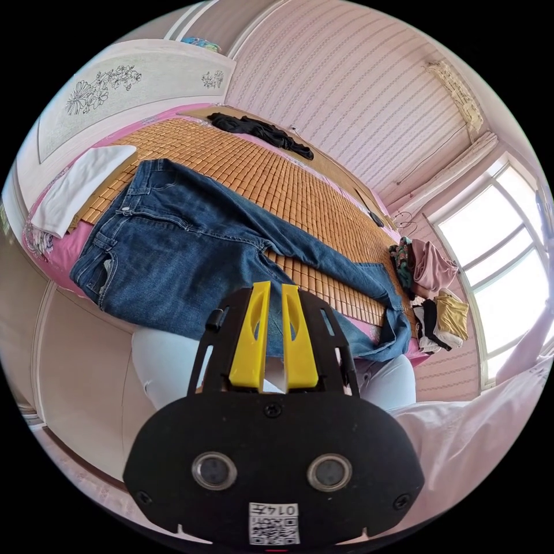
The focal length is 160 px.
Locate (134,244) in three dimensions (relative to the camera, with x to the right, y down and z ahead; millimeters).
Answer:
(-313, -82, 265)

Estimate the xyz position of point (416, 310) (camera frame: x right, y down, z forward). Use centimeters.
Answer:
(94.6, 18.8, 86.3)

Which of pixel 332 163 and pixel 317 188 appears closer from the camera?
pixel 317 188

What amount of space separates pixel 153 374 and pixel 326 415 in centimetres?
31.2

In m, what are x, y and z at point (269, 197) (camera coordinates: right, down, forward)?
(-0.036, -0.330, 0.583)

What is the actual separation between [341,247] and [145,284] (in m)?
0.72

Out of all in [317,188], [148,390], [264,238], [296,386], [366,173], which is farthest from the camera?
[366,173]

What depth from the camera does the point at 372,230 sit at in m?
1.05

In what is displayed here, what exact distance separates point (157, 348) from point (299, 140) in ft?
7.06

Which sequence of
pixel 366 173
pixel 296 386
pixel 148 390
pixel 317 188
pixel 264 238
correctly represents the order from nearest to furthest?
pixel 296 386 → pixel 148 390 → pixel 264 238 → pixel 317 188 → pixel 366 173

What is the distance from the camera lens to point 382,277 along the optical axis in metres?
0.76

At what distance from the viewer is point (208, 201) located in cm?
38.9

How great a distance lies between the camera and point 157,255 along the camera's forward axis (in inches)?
11.20

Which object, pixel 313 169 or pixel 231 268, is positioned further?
pixel 313 169

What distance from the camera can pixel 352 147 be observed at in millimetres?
1548

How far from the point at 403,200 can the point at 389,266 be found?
75.25 inches

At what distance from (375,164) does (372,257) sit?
6.180ft

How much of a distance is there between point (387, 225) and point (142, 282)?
1949mm

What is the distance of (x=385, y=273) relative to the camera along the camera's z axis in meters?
0.81

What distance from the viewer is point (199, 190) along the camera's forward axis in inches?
15.05

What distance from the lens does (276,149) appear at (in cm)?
92.7

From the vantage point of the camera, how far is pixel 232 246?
364 mm

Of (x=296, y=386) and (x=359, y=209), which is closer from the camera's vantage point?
(x=296, y=386)
